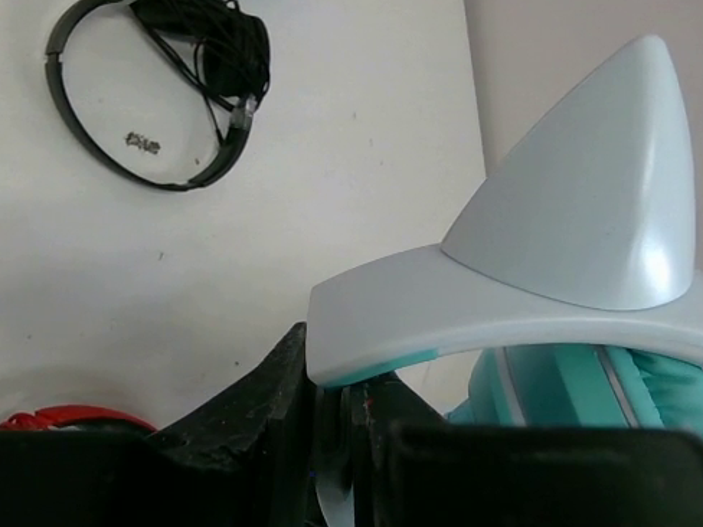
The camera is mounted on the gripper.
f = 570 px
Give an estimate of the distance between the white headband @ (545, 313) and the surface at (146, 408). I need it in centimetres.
I get 39.8 cm.
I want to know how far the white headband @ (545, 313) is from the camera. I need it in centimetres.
10.3 cm from the camera.
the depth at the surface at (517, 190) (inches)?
The surface at (517, 190) sits about 4.2 in away.
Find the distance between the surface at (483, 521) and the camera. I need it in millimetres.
Close to 30 mm.
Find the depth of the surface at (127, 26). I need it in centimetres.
About 43.2 cm from the camera.
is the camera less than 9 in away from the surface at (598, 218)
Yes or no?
yes
